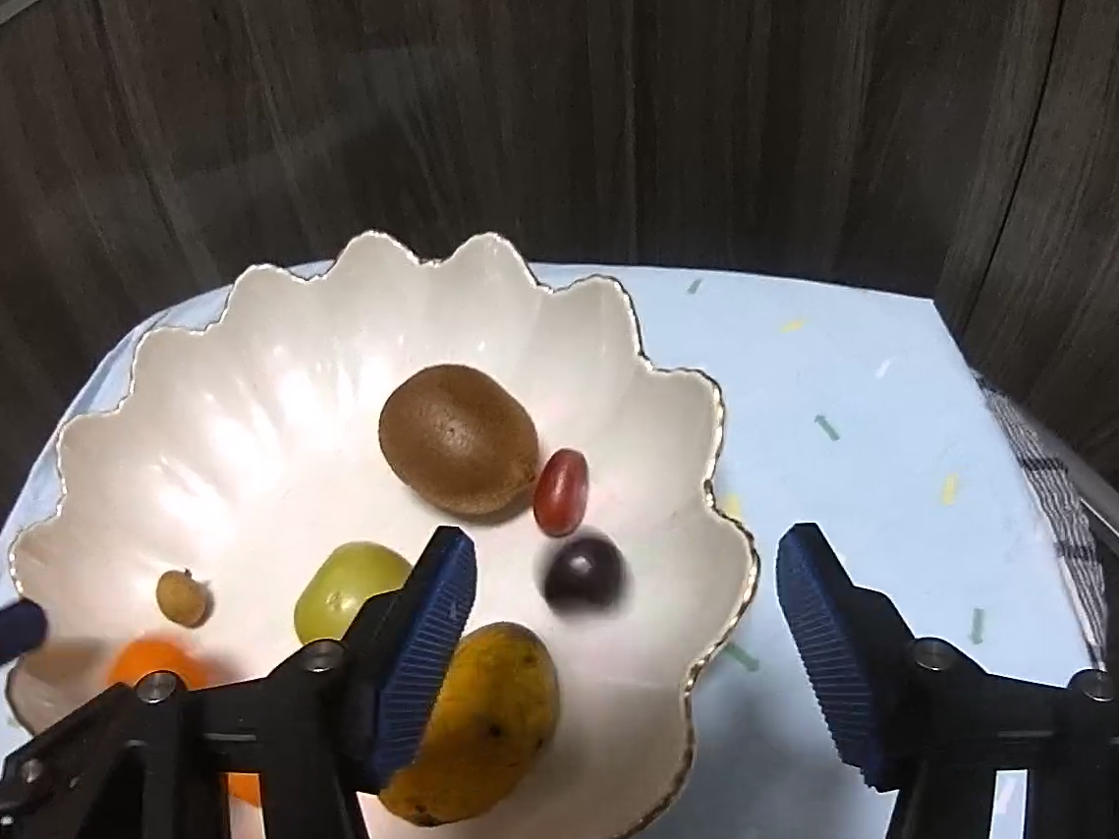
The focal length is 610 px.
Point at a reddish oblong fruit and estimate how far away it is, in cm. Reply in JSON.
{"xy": [564, 481], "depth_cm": 22.3}
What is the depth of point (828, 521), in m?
0.23
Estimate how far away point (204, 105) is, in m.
0.34
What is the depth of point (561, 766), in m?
0.15
